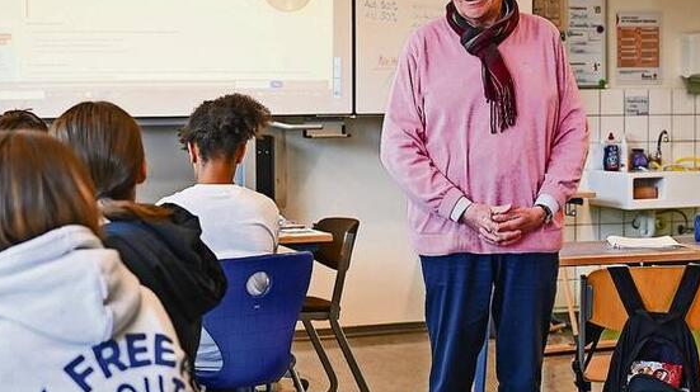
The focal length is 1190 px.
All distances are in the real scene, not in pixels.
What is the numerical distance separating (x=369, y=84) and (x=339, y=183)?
586 mm

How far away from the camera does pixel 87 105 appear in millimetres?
2087

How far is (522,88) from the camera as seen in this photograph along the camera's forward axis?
9.75ft

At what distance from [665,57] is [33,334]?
5802 millimetres

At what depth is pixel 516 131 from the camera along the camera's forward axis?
296 centimetres

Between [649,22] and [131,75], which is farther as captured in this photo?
[649,22]

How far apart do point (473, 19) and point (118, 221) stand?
4.26 ft

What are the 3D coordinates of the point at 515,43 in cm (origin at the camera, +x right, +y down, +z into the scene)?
(42, -38, 302)

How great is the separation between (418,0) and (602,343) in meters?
1.88

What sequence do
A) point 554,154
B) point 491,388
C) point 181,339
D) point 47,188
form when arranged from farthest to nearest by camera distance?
point 491,388, point 554,154, point 181,339, point 47,188

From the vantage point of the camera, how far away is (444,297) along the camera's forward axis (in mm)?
2978

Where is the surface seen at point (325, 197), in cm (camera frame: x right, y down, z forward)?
(-12, 1, 615)

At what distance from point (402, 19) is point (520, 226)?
3.13 m

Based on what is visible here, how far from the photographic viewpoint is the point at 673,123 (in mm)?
6744

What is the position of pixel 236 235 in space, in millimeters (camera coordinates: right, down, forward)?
(-309, 108, 3260)

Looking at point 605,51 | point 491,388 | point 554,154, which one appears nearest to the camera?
point 554,154

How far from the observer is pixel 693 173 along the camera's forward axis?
6397mm

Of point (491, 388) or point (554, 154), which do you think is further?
point (491, 388)

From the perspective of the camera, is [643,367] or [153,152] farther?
[153,152]

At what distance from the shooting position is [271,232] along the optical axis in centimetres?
333

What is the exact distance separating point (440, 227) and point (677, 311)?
0.75 meters

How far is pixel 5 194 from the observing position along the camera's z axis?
143 cm

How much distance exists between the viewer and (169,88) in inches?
219
